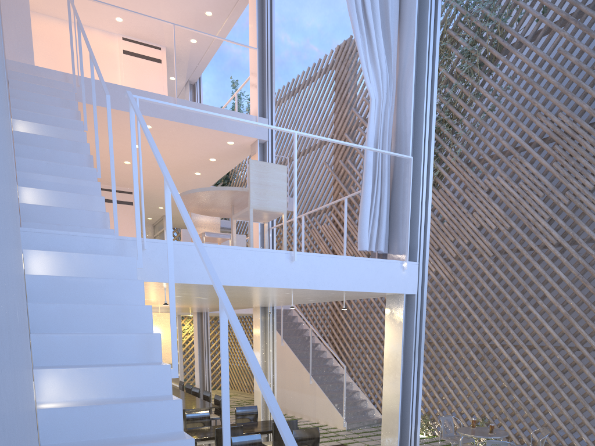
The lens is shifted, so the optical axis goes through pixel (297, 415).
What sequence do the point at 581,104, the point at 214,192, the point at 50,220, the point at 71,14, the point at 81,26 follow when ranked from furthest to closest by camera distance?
the point at 71,14 → the point at 581,104 → the point at 81,26 → the point at 214,192 → the point at 50,220

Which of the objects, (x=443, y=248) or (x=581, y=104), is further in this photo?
(x=443, y=248)

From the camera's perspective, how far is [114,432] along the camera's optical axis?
4.21ft

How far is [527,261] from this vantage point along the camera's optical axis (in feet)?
12.6

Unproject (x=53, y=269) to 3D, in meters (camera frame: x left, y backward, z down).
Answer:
(0.84, -1.64, -0.50)

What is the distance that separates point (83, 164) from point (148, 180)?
2721 mm

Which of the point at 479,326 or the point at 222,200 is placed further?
the point at 479,326

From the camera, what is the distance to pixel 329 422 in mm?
5160

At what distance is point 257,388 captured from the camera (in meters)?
4.32

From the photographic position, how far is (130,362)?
149 centimetres

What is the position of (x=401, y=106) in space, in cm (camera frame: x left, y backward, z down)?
(-52, -241, -156)

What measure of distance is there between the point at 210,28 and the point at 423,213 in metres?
3.42

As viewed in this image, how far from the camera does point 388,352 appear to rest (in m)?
2.66

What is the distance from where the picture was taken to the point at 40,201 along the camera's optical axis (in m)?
2.19

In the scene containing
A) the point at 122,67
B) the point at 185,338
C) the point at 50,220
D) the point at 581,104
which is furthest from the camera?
the point at 185,338

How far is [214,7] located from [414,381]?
383cm

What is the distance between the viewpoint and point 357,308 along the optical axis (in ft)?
17.8

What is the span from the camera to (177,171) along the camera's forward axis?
468 cm

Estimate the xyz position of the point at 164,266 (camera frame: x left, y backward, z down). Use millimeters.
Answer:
(532, -1916, -595)

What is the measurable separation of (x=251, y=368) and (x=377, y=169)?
198 centimetres

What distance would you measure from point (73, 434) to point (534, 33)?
4.47 meters

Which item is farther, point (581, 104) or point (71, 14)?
point (71, 14)

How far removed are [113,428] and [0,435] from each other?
3.86 feet
